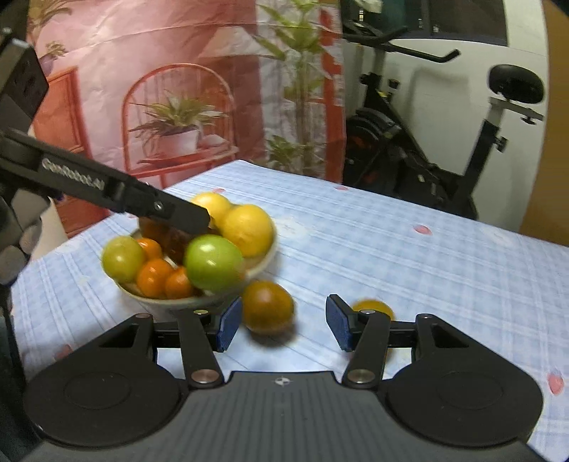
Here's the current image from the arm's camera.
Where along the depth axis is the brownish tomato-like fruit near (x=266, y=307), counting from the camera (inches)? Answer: 7.6 inches
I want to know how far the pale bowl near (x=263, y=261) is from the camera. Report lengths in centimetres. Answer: 25.1 centimetres
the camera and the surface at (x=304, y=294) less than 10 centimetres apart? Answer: no
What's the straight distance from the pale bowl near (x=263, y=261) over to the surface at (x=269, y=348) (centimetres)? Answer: 8.4 centimetres
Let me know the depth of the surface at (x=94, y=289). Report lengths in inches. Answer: 10.0 inches
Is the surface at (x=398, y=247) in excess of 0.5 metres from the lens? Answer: no
